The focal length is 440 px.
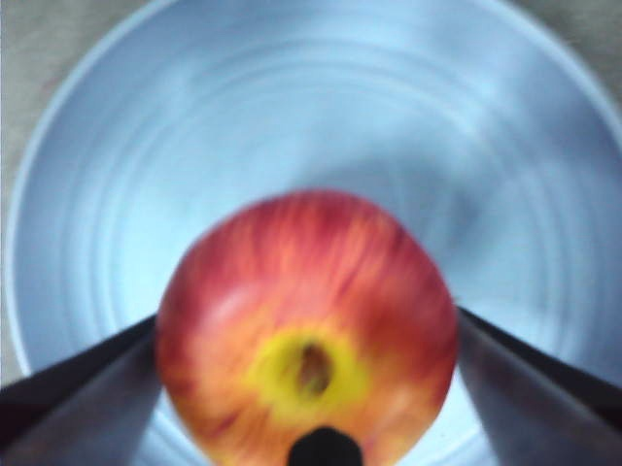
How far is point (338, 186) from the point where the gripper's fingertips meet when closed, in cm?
4.5

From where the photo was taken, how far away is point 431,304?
88 millimetres

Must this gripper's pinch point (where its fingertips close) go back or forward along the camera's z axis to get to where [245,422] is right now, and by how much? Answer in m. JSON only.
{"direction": "back", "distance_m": 0.044}

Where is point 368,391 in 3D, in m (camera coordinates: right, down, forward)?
(0.010, 0.032, 0.088)

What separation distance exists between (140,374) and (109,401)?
0.039 ft

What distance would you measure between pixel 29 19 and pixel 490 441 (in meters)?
0.194

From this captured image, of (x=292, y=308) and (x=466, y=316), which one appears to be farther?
(x=466, y=316)

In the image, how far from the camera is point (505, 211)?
14.1 cm

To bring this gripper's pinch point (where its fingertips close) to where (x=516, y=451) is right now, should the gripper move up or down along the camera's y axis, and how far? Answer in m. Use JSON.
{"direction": "down", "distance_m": 0.024}

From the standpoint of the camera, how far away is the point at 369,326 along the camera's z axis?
0.085 m

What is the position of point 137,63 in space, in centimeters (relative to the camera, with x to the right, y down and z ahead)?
(-5.0, -4.6, 12.1)

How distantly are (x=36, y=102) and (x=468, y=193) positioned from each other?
0.153m

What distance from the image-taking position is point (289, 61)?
5.18 inches

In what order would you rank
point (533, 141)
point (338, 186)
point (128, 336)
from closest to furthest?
point (128, 336) → point (533, 141) → point (338, 186)

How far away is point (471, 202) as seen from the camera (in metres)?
0.145

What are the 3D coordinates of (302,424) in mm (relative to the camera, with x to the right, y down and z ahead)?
(-3, 40, 91)

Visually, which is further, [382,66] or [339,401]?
[382,66]

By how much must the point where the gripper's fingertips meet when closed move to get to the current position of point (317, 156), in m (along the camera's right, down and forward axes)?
(0.000, -0.052, 0.016)

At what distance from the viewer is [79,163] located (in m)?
0.135

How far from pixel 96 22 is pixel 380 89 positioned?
0.097 meters

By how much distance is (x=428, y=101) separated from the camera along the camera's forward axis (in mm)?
140

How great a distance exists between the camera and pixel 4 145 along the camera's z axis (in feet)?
0.524

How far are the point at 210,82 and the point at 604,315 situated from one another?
13.5 centimetres

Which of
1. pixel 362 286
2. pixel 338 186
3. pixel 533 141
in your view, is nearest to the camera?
pixel 362 286

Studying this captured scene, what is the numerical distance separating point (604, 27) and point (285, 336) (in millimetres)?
132

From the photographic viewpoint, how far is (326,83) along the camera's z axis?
0.450 ft

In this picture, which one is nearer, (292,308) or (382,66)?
(292,308)
